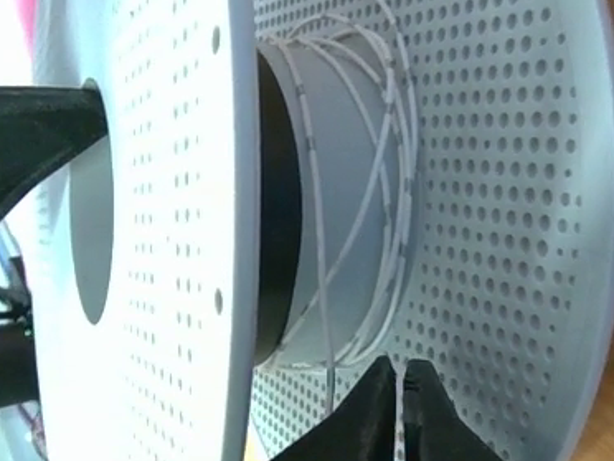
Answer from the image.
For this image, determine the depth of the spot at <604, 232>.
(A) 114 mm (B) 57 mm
A
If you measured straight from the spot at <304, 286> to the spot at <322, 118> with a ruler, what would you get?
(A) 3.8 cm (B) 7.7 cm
A
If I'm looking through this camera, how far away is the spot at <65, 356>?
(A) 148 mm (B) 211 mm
B
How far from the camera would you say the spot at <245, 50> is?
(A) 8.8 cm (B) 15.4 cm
A
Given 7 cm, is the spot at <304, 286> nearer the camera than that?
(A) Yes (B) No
B
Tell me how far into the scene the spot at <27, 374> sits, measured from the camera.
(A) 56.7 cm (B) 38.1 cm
A
